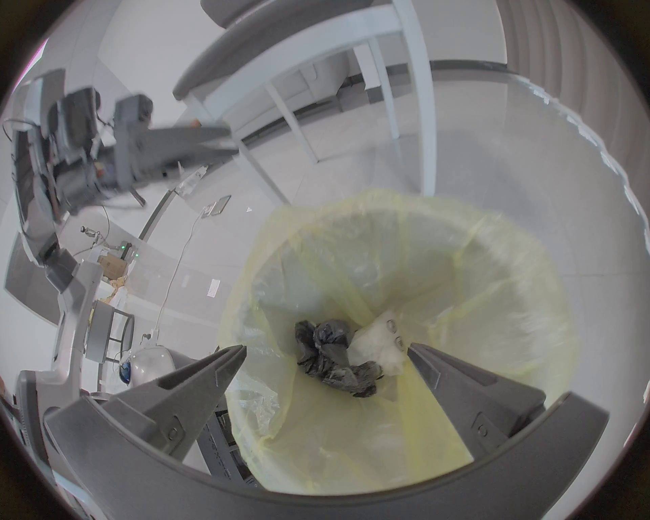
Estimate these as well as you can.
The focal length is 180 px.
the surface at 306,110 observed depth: 1.074 m.
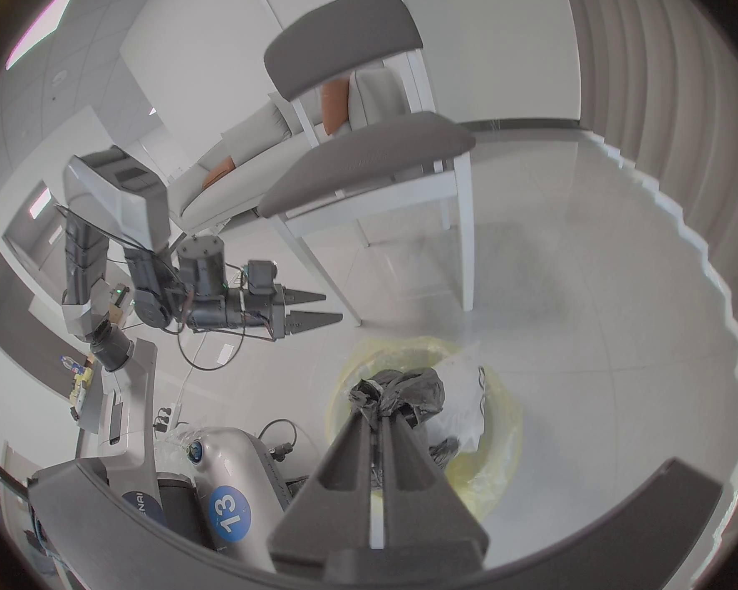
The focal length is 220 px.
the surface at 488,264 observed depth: 0.618 m.
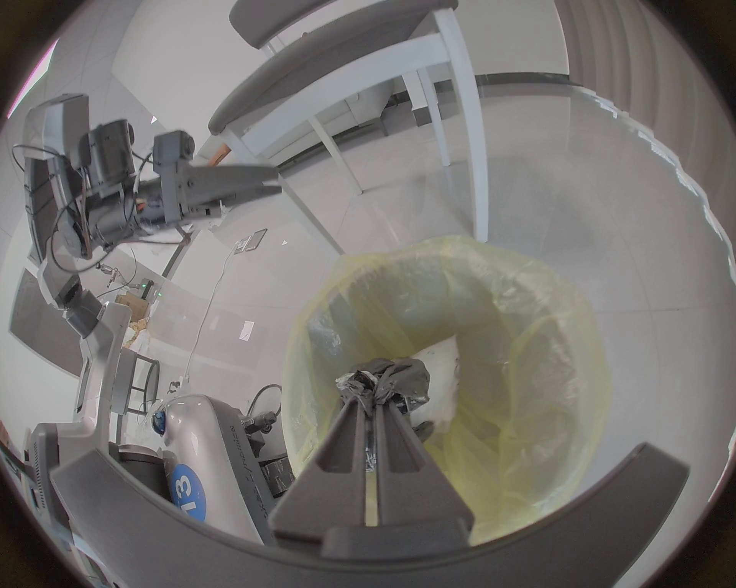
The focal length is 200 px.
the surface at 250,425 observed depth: 0.296 m.
